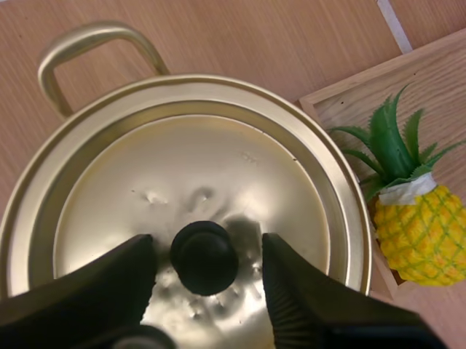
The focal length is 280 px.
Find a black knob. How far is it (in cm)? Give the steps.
Position in the image: (204, 257)
Opposite edges: (188, 224), (221, 291)
Apparent span = √((221 - 188)² + (291 - 224)²) = 75 px
Real span ≈ 2.9 cm
Distance = focal length × real span / apparent span = 280 × 2.9 / 75 = 10.8 cm
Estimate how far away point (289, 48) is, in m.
0.229
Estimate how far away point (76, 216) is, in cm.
12.8
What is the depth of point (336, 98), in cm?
22.2
